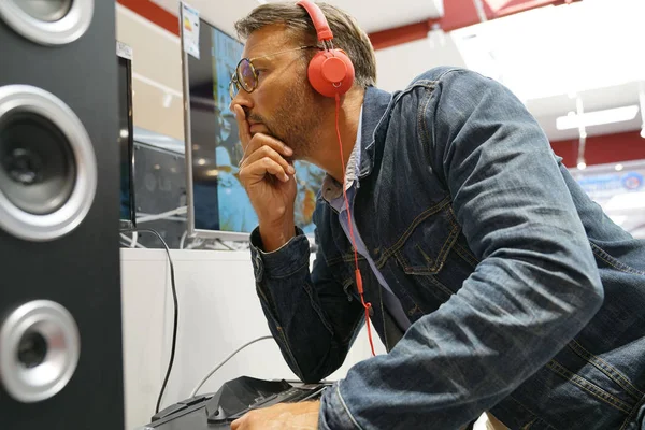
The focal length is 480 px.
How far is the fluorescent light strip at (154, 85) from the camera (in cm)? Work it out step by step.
Edge pixels: (132, 75), (182, 95)
Real span ≈ 31.1 cm
Apparent span = √((182 − 132)² + (95 − 75)²) = 54 px
Depth = focal length × real span ÷ apparent span = 480 × 31.1 ÷ 54 = 276.4 cm
